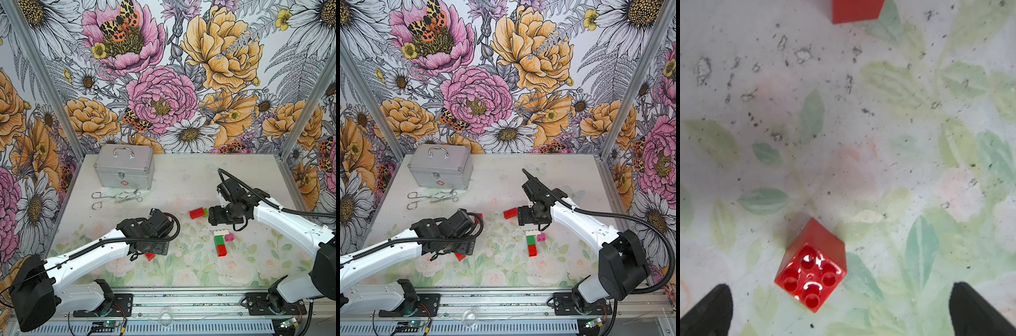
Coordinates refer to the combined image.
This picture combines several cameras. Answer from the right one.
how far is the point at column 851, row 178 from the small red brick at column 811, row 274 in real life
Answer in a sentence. The distance from the small red brick at column 811, row 274 to the point at column 851, row 178 is 66 mm.
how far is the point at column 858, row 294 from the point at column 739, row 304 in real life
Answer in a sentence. The distance from the point at column 739, row 304 to the point at column 858, row 294 is 91 mm.
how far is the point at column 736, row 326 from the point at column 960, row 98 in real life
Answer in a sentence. The distance from the point at column 960, row 98 to the point at column 736, row 326 is 232 mm.
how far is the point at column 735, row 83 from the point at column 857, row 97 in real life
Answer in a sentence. The distance from the point at column 857, row 97 to the point at column 735, row 83 is 86 mm.
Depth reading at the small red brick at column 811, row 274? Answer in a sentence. The depth of the small red brick at column 811, row 274 is 148 mm.
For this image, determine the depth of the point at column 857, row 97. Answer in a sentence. The estimated depth of the point at column 857, row 97 from the camera is 172 mm.
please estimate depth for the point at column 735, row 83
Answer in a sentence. The z-distance from the camera to the point at column 735, row 83 is 167 mm.
